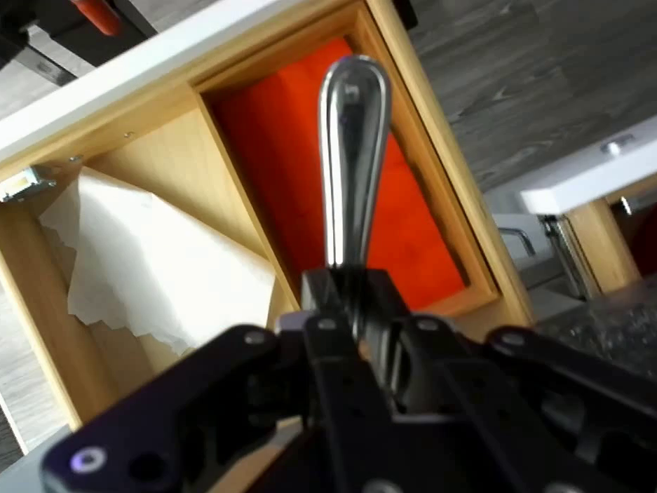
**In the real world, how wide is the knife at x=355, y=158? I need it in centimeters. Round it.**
2

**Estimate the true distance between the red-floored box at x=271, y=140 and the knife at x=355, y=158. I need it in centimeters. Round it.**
32

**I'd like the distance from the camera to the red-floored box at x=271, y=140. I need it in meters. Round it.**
0.47

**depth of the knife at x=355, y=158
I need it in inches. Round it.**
6

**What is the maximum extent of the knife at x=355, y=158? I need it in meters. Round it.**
0.06

